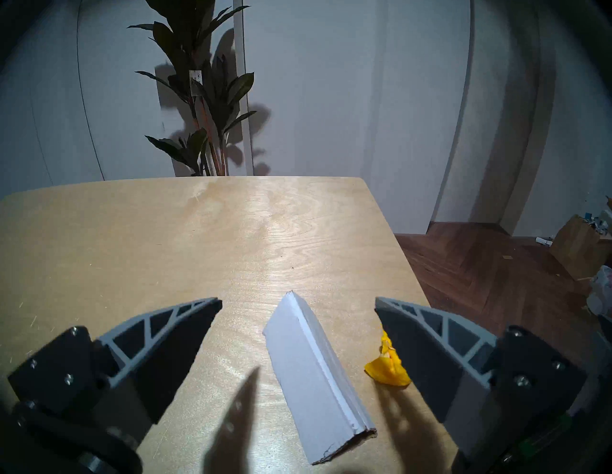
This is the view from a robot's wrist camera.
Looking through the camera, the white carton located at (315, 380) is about 122mm away.
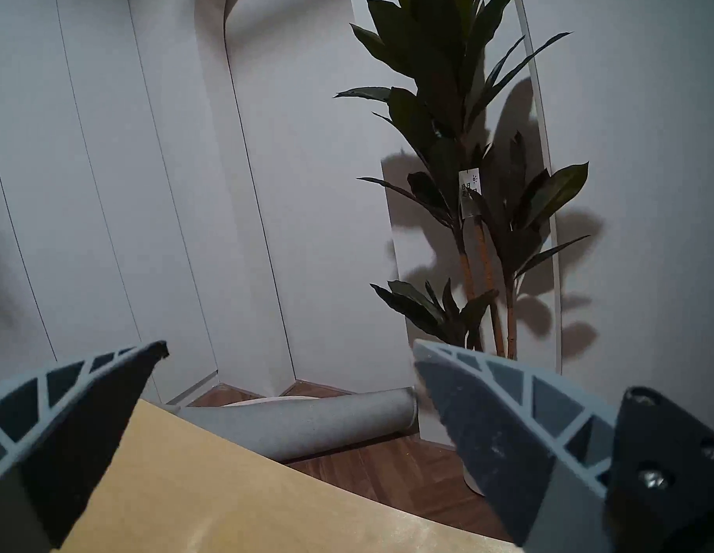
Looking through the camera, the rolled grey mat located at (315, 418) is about 1473mm away.
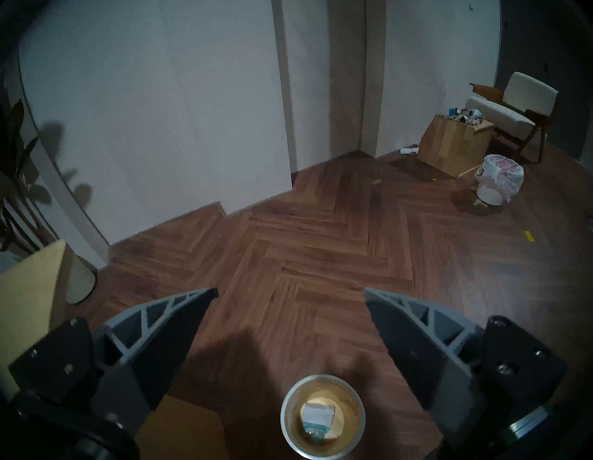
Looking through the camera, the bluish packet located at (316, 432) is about 579mm away.
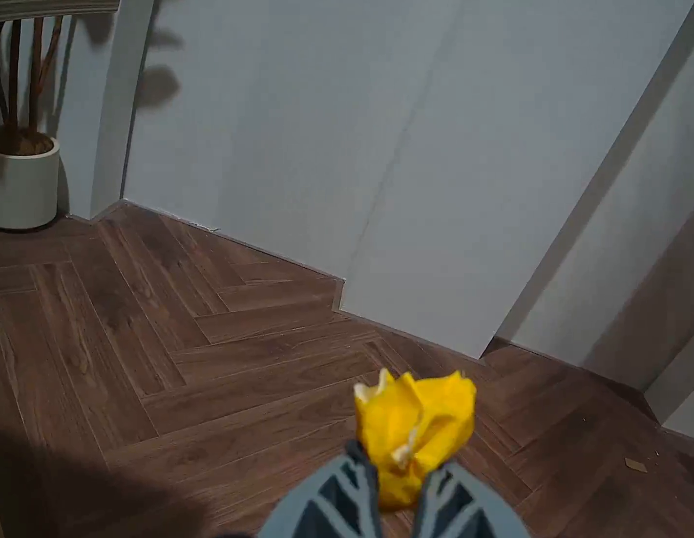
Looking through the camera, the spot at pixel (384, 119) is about 1410mm away.
